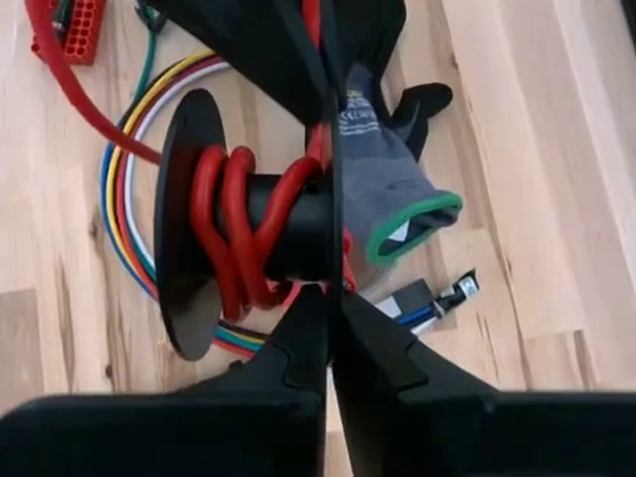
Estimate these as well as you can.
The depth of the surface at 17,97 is 32.8 centimeters.
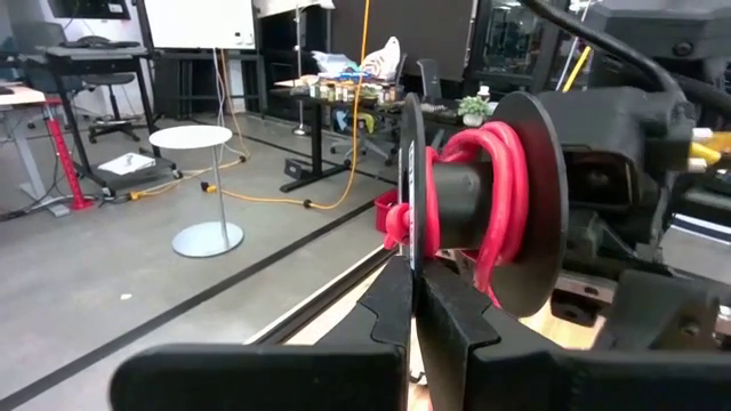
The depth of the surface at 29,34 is 267.1 centimeters.
